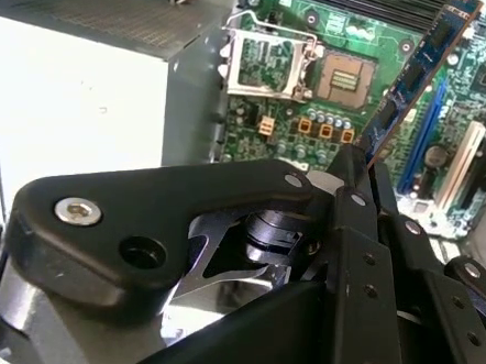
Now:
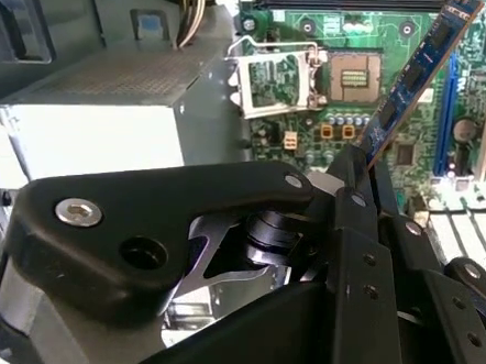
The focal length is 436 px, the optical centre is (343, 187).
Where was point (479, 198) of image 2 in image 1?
[433, 224]
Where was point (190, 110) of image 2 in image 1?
[181, 70]
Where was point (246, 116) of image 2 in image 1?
[229, 90]
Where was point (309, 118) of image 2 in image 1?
[290, 108]
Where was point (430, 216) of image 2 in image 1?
hidden
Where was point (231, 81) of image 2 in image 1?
[223, 52]
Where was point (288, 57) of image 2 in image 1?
[285, 43]
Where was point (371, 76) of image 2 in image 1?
[361, 82]
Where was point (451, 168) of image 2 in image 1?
[414, 189]
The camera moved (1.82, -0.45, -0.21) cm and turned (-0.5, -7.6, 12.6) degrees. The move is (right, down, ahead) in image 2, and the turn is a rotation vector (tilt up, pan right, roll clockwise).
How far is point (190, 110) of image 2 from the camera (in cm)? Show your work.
Same point in image 1: (181, 70)
Lens distortion: small
Corrected for the turn = (181, 70) rotated by (0.5, 7.6, -12.6) degrees = (223, 101)
Parallax in x = 223 - 190 = 33 px
Pixels from centre = 223 - 343 = -120 px
Depth = (focal length * move right - pixels from centre * move ahead) / parallax = (436 * 1.82 - (-120) * (-0.21)) / 33 = (793.52 - 25.2) / 33 = 768.32 / 33 = 23.3 cm
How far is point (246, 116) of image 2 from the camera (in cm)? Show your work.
Same point in image 1: (229, 90)
Lens distortion: small
Corrected for the turn = (229, 90) rotated by (0.5, 7.6, -12.6) degrees = (270, 109)
Parallax in x = 270 - 246 = 24 px
Pixels from centre = 270 - 343 = -73 px
Depth = (focal length * move right - pixels from centre * move ahead) / parallax = (436 * 1.82 - (-73) * (-0.21)) / 24 = (793.52 - 15.33) / 24 = 778.19 / 24 = 32.4 cm
